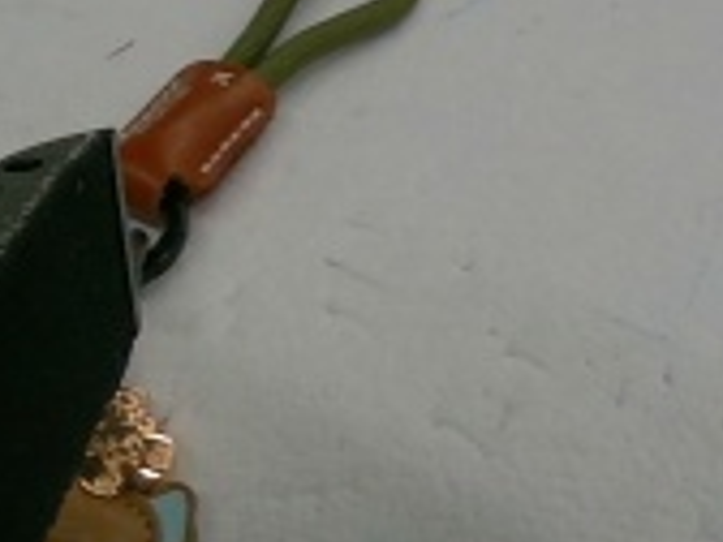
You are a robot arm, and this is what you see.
the point at (x=234, y=212) to the keychain @ (x=217, y=126) straight line: 1.8 cm
the keychain @ (x=217, y=126) distance from lens: 18.8 cm
distant one of the point at (x=204, y=290), the point at (x=415, y=6): the point at (x=415, y=6)
farther from camera (the point at (x=600, y=341) vs the point at (x=565, y=169)): the point at (x=565, y=169)
range to the point at (x=204, y=346): 16.9 cm
